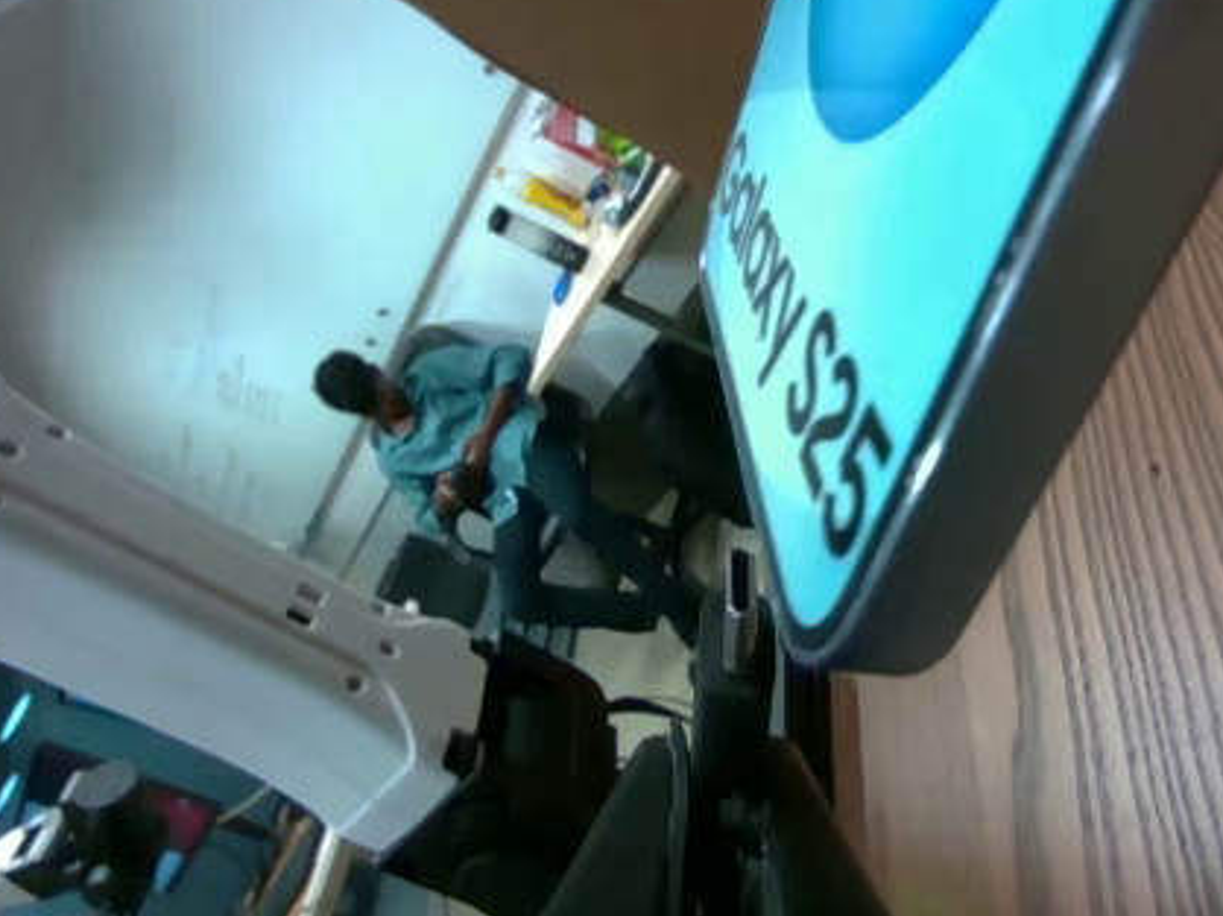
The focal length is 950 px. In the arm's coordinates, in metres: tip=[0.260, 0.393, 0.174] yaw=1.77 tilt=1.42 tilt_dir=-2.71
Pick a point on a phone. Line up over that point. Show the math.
Phone: at (1019, 57)
Where the gripper would land: right of the image
Gap right in the image ≈ 0.069 m (as if seen from straight overhead; perspective puts the point's pixel left of the landing spot)
Gap up in the image ≈ -0.003 m
Image right, in the arm's axes = (cos(yaw), sin(yaw)) = (cos(1.77), sin(1.77)) = (-0.198, 0.980)
Image up, in the arm's axes = (-sin(yaw), cos(yaw)) = (-0.980, -0.198)
Move = gap right × image right + gap up × image up = 0.069 × (-0.198, 0.980) + (-0.003) × (-0.980, -0.198) = (-0.011, 0.068) m
Target = tip + move = (0.260, 0.393) + (-0.011, 0.068) = (0.249, 0.461) m
Distance to move = √((-0.011)² + 0.068²) = 0.069 m
Already lined up (within 0.02 m)? 0.069 ≥ 0.02, so no
